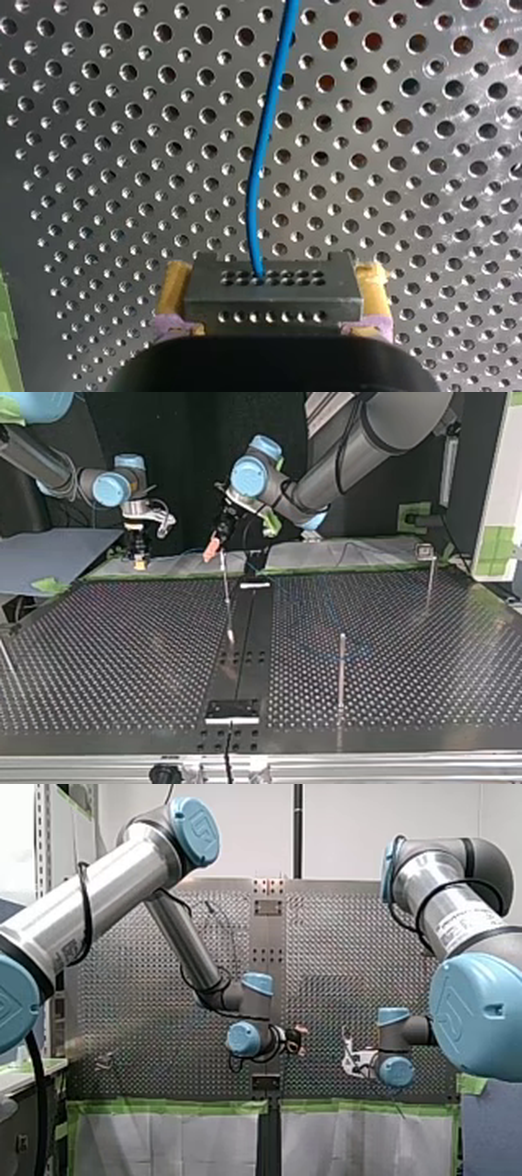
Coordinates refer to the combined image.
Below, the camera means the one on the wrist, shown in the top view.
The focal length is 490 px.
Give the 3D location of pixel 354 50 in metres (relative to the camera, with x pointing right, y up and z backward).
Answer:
(0.044, 0.069, -0.233)

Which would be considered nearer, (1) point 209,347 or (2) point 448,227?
(1) point 209,347

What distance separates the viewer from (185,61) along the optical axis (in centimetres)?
24.7

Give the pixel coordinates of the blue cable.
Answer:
(263,154)

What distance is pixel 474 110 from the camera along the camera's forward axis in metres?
0.240

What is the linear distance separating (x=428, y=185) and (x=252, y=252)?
0.551 ft

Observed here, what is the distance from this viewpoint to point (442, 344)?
0.307 meters

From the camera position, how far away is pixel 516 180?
25.1 cm

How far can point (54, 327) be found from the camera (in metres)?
0.348

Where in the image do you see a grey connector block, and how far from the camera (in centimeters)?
[275, 283], 11.8 centimeters

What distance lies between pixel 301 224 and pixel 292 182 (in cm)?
2.7

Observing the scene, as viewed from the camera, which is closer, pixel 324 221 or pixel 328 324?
pixel 328 324

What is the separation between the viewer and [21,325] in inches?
13.85

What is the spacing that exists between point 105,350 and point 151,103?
19.3 centimetres

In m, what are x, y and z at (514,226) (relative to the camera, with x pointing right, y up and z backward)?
(0.136, -0.016, -0.263)

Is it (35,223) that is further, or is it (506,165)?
(35,223)

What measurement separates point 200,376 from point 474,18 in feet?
0.680

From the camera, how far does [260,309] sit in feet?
0.368

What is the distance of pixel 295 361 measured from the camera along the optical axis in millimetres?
77
